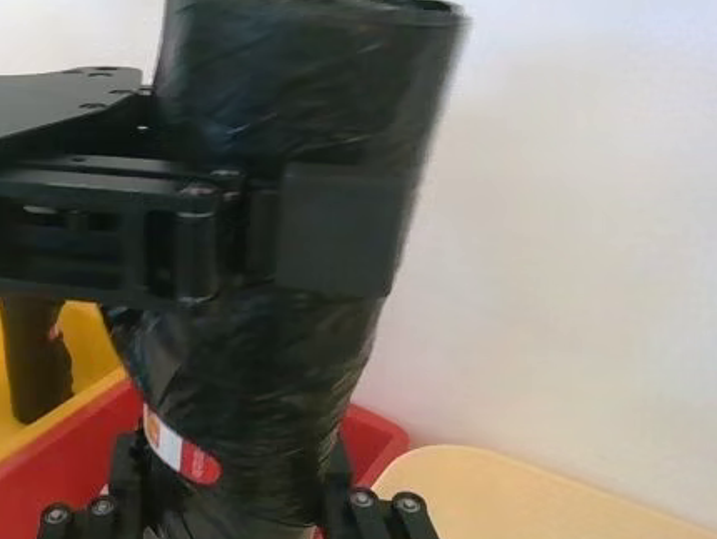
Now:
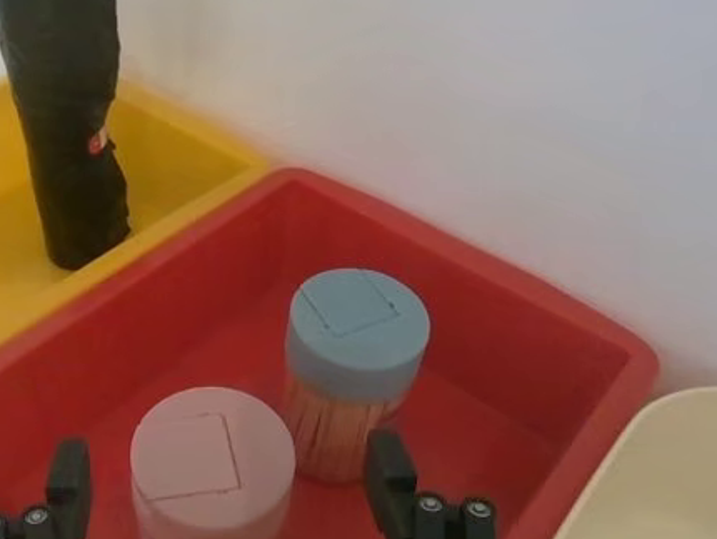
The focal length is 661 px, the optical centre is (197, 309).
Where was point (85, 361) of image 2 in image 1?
[56, 472]
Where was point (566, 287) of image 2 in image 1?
[356, 403]
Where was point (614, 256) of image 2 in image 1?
[375, 379]
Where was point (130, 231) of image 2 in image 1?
[72, 395]
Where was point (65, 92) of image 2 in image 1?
[34, 302]
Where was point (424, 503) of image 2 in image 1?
on the gripper
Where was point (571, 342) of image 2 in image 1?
[360, 434]
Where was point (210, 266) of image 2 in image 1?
[134, 408]
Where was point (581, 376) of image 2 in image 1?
[370, 455]
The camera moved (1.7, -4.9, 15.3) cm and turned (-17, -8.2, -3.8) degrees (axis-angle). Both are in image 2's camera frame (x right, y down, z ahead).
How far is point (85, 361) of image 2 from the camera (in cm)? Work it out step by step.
Same point in image 1: (56, 472)
Lens distortion: small
With the camera's turn undone = (56, 472) rotated by (17, 8.2, 3.8) degrees = (152, 265)
Shift in y = 265 - 361 = -96 px
Pixels from centre = 265 - 309 = -44 px
Depth = (focal length * move down - pixels from centre * move ahead) / shift = (661 * (-4.9) - (-44) * 15.3) / (-96) = (-3238.9 - (-673.2)) / (-96) = -2565.7 / (-96) = 26.7 cm
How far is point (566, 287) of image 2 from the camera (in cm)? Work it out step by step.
Same point in image 1: (356, 403)
Lens distortion: small
With the camera's turn undone = (356, 403) rotated by (17, 8.2, 3.8) degrees = (461, 219)
Shift in x = 461 - 566 = -105 px
Pixels from centre = 461 - 197 = 264 px
Depth = (focal length * move right - pixels from centre * move ahead) / shift = (661 * 1.7 - 264 * 15.3) / (-105) = (1123.7 - 4039.2) / (-105) = -2915.5 / (-105) = 27.8 cm
